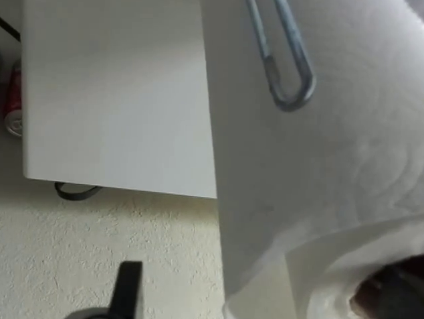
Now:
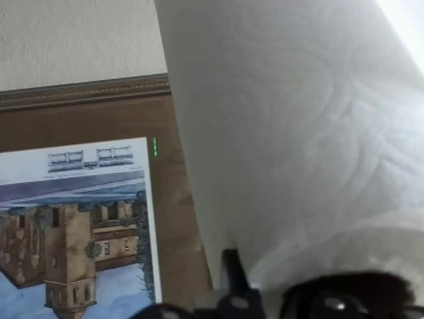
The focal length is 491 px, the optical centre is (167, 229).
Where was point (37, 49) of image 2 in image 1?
out of view
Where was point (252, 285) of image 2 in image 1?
on the gripper
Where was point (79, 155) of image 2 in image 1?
out of view
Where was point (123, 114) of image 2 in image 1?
out of view
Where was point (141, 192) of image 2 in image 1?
out of view
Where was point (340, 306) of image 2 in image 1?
on the gripper
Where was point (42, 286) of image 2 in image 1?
out of view
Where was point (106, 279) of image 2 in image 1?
out of view
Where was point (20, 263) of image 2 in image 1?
out of view
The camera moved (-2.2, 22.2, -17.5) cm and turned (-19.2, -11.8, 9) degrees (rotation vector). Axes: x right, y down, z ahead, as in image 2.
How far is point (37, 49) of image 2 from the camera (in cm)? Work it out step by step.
In image 1: out of view, so can't triangulate
Depth ≈ 77.6 cm
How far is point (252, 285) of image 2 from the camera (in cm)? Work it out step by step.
In image 1: it moves with the camera, so can't triangulate
Depth ≈ 13.8 cm
